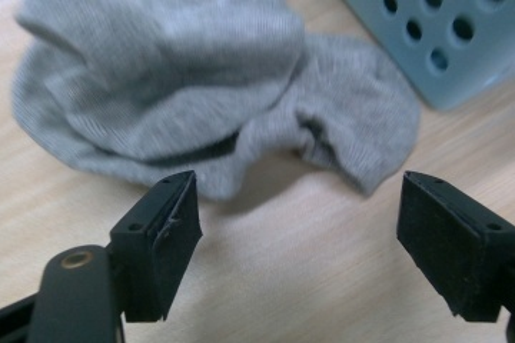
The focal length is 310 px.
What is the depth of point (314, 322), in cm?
10.7
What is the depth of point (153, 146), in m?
0.106
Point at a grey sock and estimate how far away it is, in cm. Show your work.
Pixel: (180, 92)
Opposite edges: (12, 100), (417, 100)
Span in pixels = 417 - 12 = 405 px
Actual span ≈ 14.9 cm
Distance from the camera = focal length × actual span / span in pixels = 310 × 14.9 / 405 = 11.4 cm
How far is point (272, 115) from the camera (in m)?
0.114
